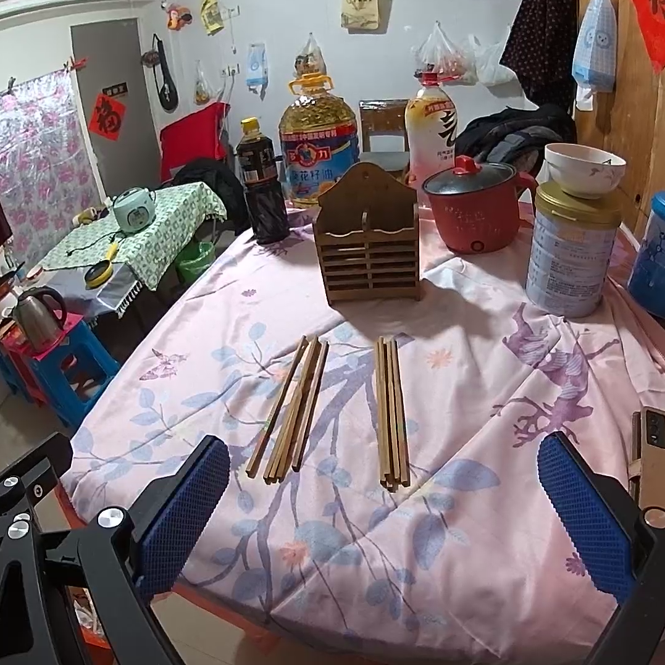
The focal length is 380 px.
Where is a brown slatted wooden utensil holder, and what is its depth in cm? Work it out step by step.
Location: (372, 244)
Endpoints: (360, 162), (373, 300)
Apparent span = √((373 − 360)² + (300 − 162)²) = 139 px
Actual span ≈ 20.6 cm
Distance from the camera = focal length × actual span ÷ apparent span = 380 × 20.6 ÷ 139 = 56.3 cm
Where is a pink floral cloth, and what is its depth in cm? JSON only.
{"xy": [457, 522], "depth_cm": 30.8}
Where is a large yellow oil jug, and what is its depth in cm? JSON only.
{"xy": [319, 148], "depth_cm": 71.0}
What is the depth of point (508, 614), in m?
0.232
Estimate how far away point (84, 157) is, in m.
1.863
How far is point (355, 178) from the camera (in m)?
0.514
